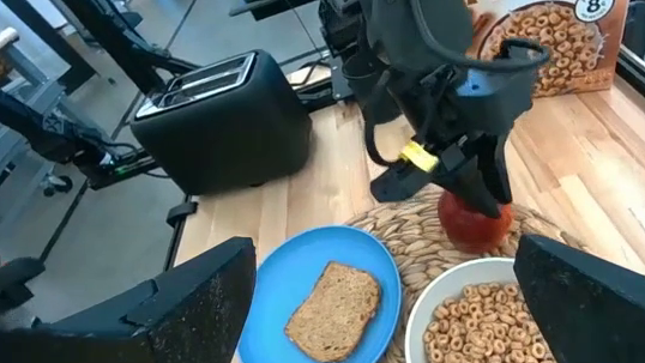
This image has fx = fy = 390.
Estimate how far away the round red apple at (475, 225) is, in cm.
39.0
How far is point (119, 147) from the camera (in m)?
0.867
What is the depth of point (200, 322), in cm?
7.4
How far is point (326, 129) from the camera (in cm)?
70.7
